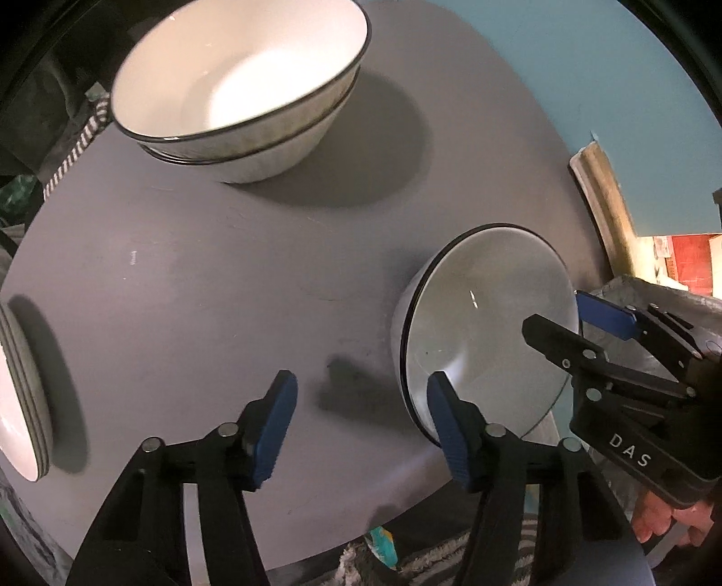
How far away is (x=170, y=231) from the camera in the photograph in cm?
13.0

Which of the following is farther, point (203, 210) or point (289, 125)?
point (203, 210)

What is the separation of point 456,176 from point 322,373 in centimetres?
15.2

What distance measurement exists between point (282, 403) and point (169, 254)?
4.39 inches

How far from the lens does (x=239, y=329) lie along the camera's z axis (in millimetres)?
143

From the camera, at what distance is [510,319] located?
0.488ft

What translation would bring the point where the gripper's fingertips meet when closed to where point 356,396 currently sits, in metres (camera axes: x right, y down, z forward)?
(-0.001, 0.021, 0.028)

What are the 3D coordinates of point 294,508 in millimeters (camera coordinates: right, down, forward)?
(-46, 149, 155)

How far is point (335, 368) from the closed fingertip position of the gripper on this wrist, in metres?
0.028

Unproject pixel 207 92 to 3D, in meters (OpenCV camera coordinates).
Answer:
(-0.085, -0.118, 0.102)

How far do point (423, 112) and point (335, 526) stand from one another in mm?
313

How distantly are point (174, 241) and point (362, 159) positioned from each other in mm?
122

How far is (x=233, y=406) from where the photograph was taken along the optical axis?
144 mm

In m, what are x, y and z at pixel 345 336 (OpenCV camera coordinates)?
(-0.007, 0.019, 0.155)

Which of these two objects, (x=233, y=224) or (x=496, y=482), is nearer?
(x=496, y=482)

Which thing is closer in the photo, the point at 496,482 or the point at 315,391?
the point at 496,482

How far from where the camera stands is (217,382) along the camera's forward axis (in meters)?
0.141

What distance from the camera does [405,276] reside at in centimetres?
16.0

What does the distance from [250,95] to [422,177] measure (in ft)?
0.377

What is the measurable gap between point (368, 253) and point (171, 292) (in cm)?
11.8

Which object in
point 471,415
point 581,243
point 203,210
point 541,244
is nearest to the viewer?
point 471,415

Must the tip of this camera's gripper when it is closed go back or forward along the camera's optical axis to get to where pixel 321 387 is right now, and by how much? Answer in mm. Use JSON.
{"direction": "forward", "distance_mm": 24}

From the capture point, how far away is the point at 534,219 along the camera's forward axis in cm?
17.6

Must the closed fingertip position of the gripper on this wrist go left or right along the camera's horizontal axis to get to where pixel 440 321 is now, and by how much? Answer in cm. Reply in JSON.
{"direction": "right", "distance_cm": 4.6}

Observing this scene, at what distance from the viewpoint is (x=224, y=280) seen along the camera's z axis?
14.0cm

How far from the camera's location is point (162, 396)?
0.134m

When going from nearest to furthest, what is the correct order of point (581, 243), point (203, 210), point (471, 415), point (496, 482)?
1. point (496, 482)
2. point (471, 415)
3. point (203, 210)
4. point (581, 243)
